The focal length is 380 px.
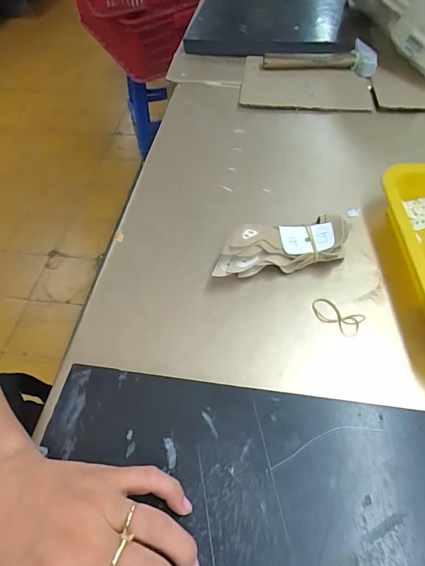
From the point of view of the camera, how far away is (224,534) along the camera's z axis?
0.242m

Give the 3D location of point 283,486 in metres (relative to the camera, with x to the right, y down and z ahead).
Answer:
(0.048, 0.138, 0.257)

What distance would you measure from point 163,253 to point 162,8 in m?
1.088

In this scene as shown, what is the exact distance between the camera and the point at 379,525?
0.790ft

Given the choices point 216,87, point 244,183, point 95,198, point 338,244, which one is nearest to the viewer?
point 338,244

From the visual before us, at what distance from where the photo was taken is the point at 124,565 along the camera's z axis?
193 millimetres

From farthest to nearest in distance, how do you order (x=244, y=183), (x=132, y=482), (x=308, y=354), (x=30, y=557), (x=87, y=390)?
(x=244, y=183) → (x=308, y=354) → (x=87, y=390) → (x=132, y=482) → (x=30, y=557)

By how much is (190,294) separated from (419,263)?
219 mm

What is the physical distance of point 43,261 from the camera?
1.363m

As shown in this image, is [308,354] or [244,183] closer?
[308,354]

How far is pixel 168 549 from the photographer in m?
0.207

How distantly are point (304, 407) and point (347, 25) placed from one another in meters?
0.837

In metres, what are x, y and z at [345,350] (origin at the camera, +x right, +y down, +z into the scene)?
(0.120, 0.061, 0.343)

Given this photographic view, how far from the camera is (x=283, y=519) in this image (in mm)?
246

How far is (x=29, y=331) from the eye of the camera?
1.225 meters

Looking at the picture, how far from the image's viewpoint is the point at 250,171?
1.634 ft

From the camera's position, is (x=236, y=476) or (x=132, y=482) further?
(x=236, y=476)

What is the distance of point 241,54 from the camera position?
2.260 feet

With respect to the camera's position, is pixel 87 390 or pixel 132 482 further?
pixel 87 390

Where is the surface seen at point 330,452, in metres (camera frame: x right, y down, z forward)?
(0.083, 0.119, 0.268)

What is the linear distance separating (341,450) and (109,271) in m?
0.280

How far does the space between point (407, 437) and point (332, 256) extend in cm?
17.7

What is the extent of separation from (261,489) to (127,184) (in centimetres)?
146.0
